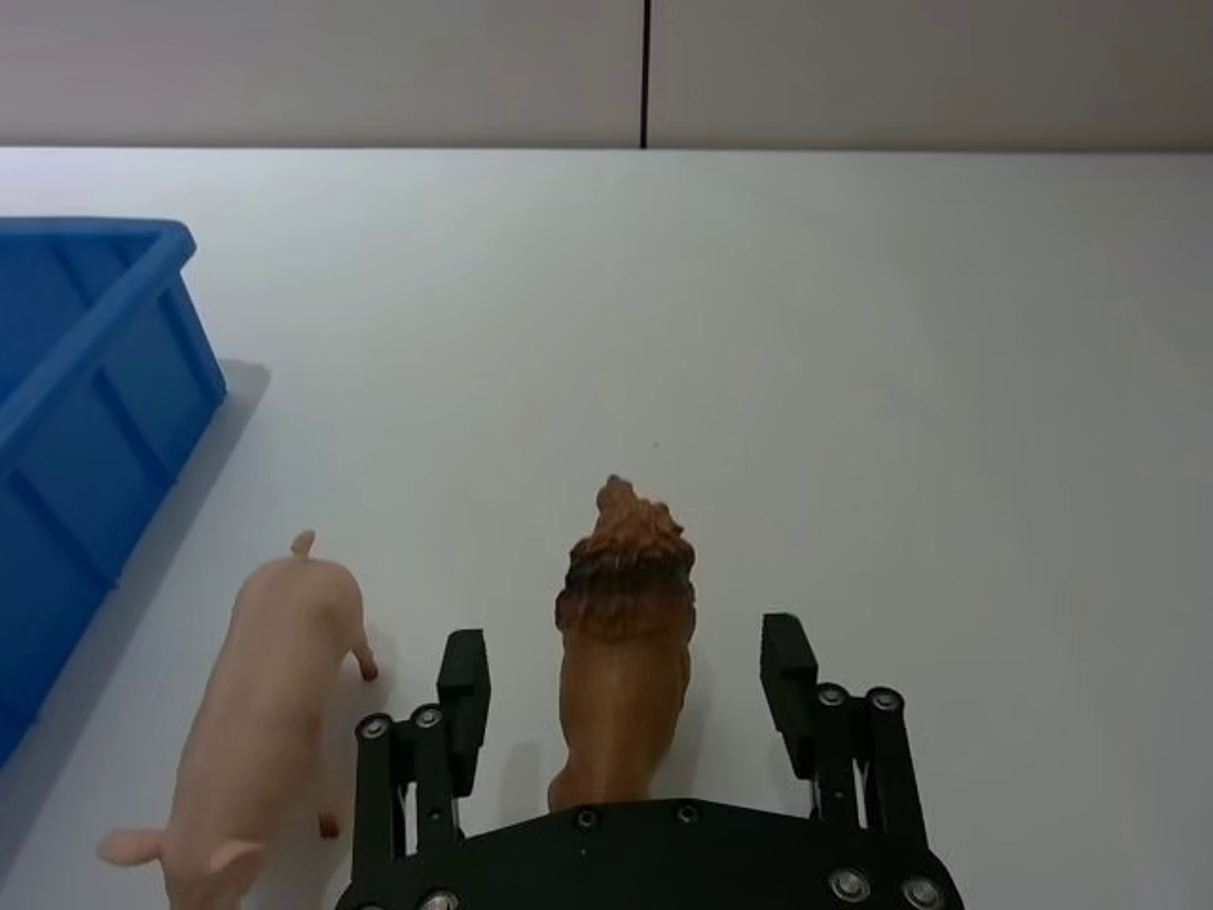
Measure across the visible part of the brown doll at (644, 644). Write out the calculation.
Real size ≈ 2.8 cm
Endpoints: (564, 642), (691, 646)
Size in the image = √((691 - 564)² + (646 - 642)²) = 127 px
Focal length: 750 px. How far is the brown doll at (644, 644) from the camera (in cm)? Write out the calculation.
Distance = focal length · real size / size in the image = 750 · 2.8 / 127 = 16.5 cm
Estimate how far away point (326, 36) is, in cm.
46.3
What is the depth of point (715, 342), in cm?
34.8
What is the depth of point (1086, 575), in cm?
25.2
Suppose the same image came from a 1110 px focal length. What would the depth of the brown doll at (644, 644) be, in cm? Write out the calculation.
Distance = focal length · real size / size in the image = 1110 · 2.8 / 127 = 24.5 cm
